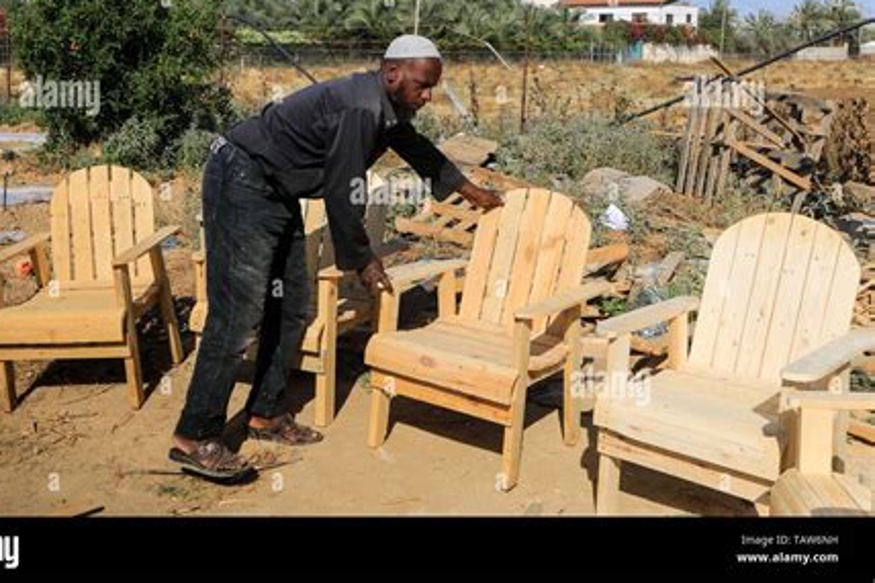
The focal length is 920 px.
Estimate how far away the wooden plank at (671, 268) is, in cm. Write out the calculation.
Edge pixels: (682, 251), (658, 283)
Real size ~ 25.9 cm
Size in the image = sqrt((682 - 658)**2 + (283 - 251)**2) = 40 px
Depth = focal length * real size / size in the image = 920 * 25.9 / 40 = 595.7 cm
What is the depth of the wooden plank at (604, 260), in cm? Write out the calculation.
Edge pixels: (586, 264), (629, 247)
Real size ~ 25.8 cm
Size in the image = sqrt((629 - 586)**2 + (264 - 247)**2) = 46 px
Depth = focal length * real size / size in the image = 920 * 25.8 / 46 = 516.0 cm
